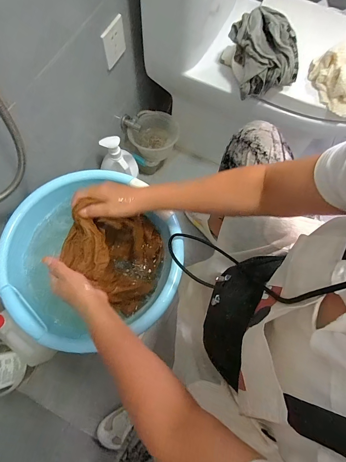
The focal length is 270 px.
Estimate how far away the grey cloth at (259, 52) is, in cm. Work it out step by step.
Edges: (259, 5), (259, 97)
Physical span: about 23.1 cm
Span in pixels = 97 - 5 = 92 px
Depth = focal length * physical span / span in pixels = 270 * 23.1 / 92 = 67.8 cm
